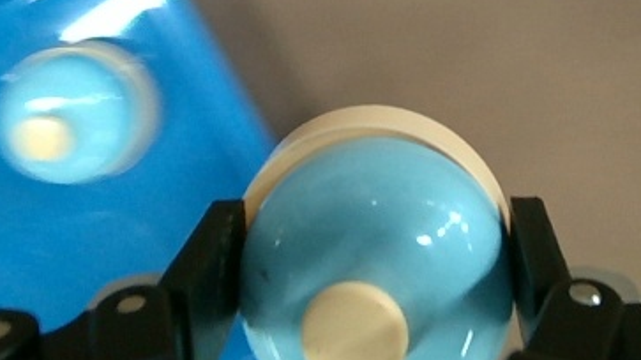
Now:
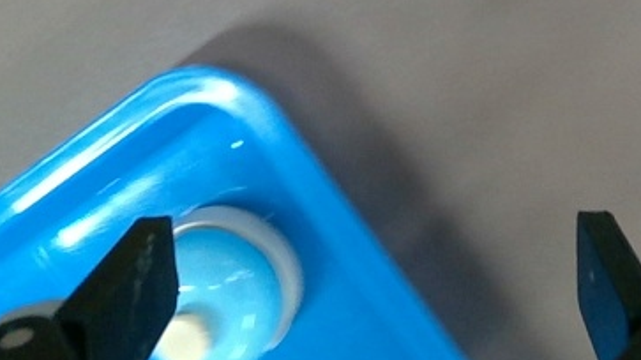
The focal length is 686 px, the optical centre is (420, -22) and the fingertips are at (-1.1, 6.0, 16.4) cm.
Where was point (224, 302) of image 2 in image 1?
[80, 116]
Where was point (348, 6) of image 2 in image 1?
out of view
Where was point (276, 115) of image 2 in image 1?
out of view
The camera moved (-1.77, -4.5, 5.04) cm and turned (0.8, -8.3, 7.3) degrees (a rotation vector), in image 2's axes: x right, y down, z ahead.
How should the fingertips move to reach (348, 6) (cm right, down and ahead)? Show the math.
Match in image 1: out of view, so can't triangulate
Depth by eye ≈ 26.7 cm
Right of the camera = (x - centre x) × depth / focal length = (348 - 420) × 26.7 / 686 = -2.8 cm
Down from the camera = (y - centre y) × depth / focal length = (6 - (-22)) × 26.7 / 686 = 1.1 cm
Offset = (right, down, depth) - fingertips = (-2.8, 1.1, 26.7) - (-1.1, 6.0, 16.4) = (-1.7, -4.9, 10.3) cm
Between the fingers? no
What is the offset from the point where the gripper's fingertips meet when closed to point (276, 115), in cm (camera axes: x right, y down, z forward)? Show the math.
Match in image 1: out of view, so can't triangulate
Depth by eye ≈ 24.4 cm
Right of the camera = (x - centre x) × depth / focal length = (276 - 420) × 24.4 / 686 = -5.1 cm
Down from the camera = (y - centre y) × depth / focal length = (115 - (-22)) × 24.4 / 686 = 4.9 cm
Offset = (right, down, depth) - fingertips = (-5.1, 4.9, 24.4) - (-1.1, 6.0, 16.4) = (-4.0, -1.1, 8.0) cm
Between the fingers? no
